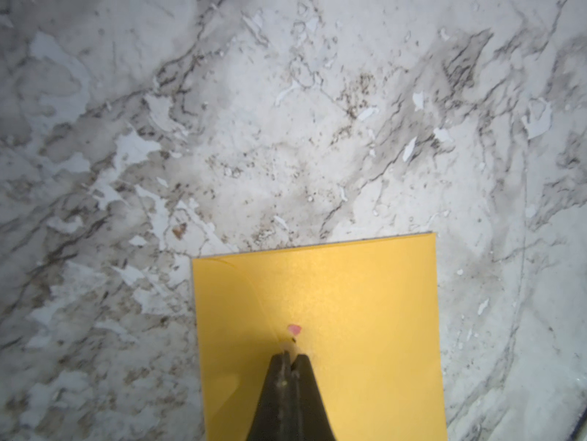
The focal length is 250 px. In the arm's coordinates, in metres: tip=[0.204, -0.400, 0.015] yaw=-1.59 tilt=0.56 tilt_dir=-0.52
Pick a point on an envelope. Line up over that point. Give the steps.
Envelope: pixel (317, 305)
Going straight down, the gripper lands at: (282, 360)
Offset right in the image ≈ 0.015 m
Offset up in the image ≈ 0.019 m
Image right, in the arm's axes = (cos(yaw), sin(yaw)) = (cos(-1.59), sin(-1.59)) = (-0.019, -1.000)
Image up, in the arm's axes = (-sin(yaw), cos(yaw)) = (1.000, -0.019)
Move = offset right × image right + offset up × image up = 0.015 × (-0.019, -1.000) + 0.019 × (1.000, -0.019) = (0.019, -0.015) m
New position = tip + move = (0.204, -0.400) + (0.019, -0.015) = (0.223, -0.415) m
Distance to move = √(0.019² + (-0.015)²) = 0.024 m
Lined up before moving (within 0.02 m)? 0.024 ≥ 0.02, so no
